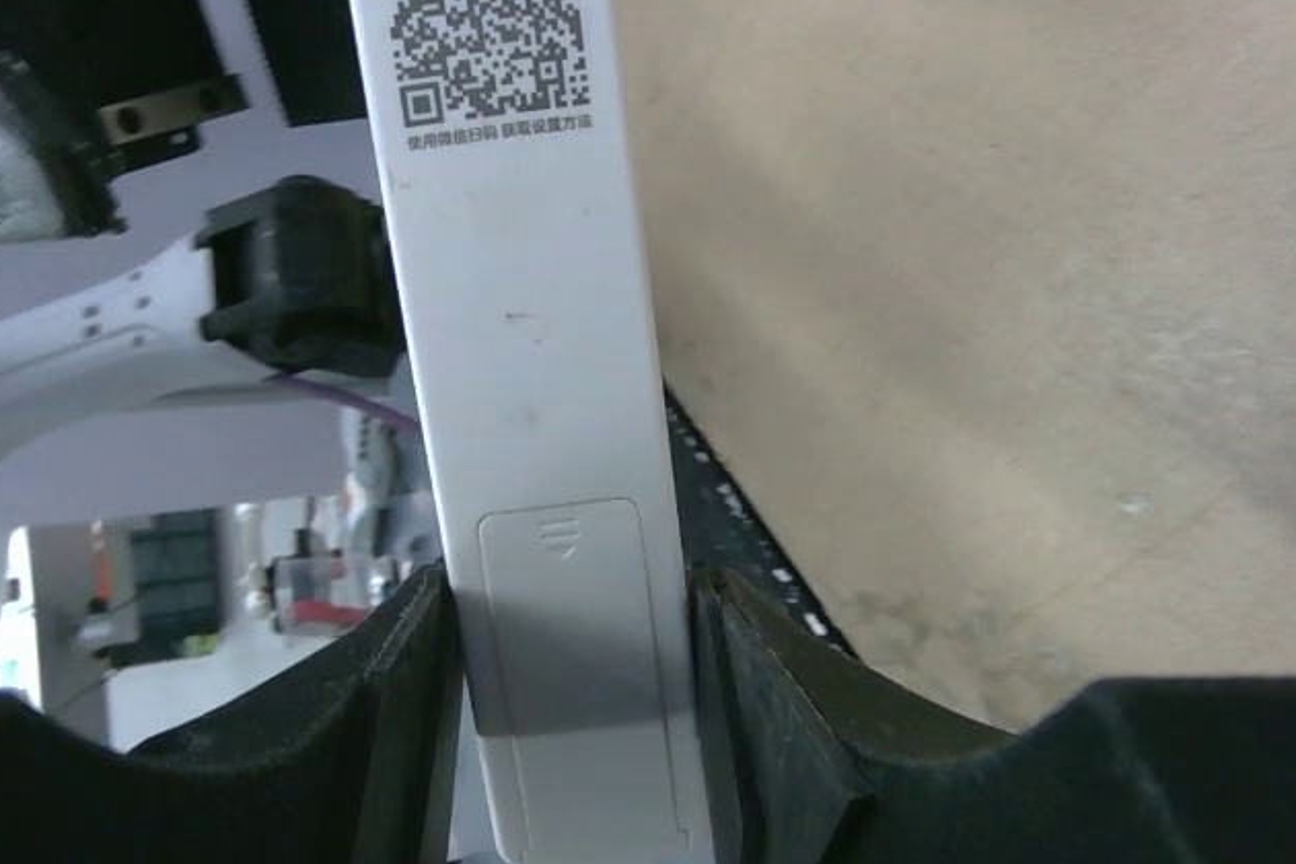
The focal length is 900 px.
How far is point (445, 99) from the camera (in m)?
0.117
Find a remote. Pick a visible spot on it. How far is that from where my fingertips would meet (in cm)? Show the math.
Where the fingertips would meet: pixel (583, 543), depth ≈ 14.8 cm
Remote: pixel (519, 352), depth ≈ 12.3 cm
Forward = object depth − fingertip depth = 12.3 − 14.8 = -2.5 cm
Right of the fingertips ≈ -0.8 cm
Down from the fingertips ≈ -3.1 cm
Total distance = √(forward² + right² + down²) = √((-2.5)² + (-0.8)² + (-3.1)²) = 4.1 cm
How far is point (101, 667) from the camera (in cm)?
117.5
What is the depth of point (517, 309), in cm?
12.2
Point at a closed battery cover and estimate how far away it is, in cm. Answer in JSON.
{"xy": [570, 642], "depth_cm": 13.0}
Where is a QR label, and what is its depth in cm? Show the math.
Location: (484, 13)
Edges: (391, 42), (580, 15)
Size in pixels = √((580 − 391)² + (42 − 15)²) = 191 px
Actual size ≈ 2.5 cm
Distance = focal length × actual size / size in pixels = 900 × 2.5 / 191 = 11.8 cm
